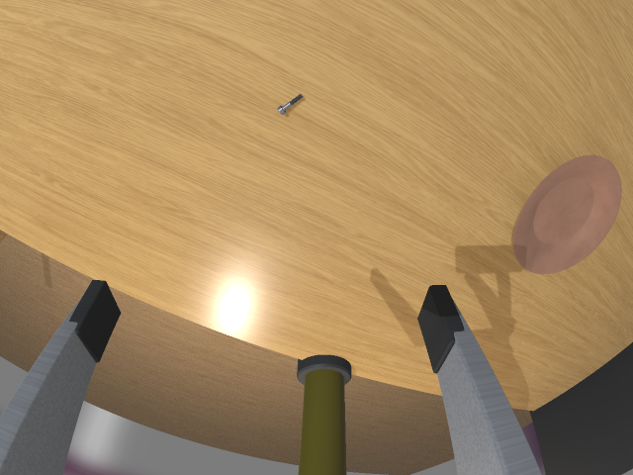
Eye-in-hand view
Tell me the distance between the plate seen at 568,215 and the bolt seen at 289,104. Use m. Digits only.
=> 0.346
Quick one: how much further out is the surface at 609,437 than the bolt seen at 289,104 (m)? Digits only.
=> 0.228
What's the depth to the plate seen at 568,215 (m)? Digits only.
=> 0.332
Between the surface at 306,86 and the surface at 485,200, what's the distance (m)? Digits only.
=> 0.217
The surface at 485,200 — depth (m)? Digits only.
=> 0.329
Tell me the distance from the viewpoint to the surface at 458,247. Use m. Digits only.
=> 0.369
